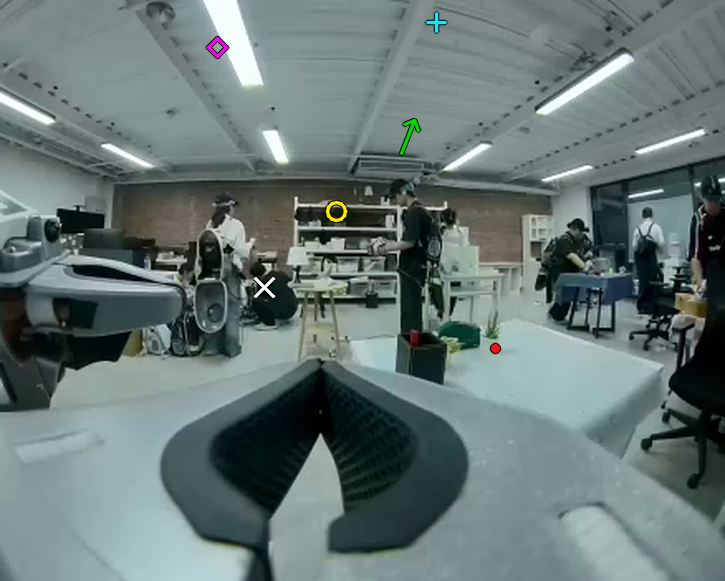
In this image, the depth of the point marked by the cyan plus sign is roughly 1.27 m.
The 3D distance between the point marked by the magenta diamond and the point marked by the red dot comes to 2.80 m.
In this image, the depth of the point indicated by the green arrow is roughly 2.89 m.
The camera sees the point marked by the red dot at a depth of 0.77 m.
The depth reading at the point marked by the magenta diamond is 1.28 m.
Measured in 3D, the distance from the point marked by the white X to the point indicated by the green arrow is 2.97 m.
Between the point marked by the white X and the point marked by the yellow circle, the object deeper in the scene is the point marked by the yellow circle.
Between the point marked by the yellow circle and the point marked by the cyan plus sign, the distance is 3.31 m.
